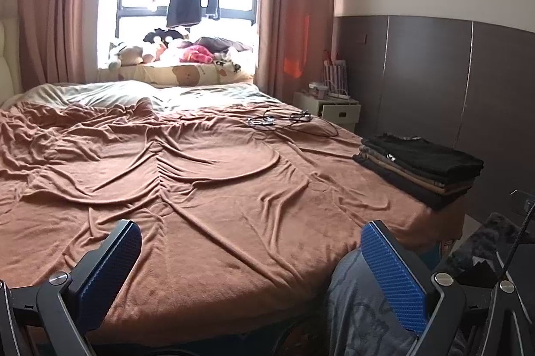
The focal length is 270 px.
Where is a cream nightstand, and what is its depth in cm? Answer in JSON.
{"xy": [341, 112], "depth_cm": 194.2}
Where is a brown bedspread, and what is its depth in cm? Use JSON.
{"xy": [247, 219], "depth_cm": 51.3}
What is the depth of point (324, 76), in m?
2.197
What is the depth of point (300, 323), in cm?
40.5
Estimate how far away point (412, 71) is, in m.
1.537
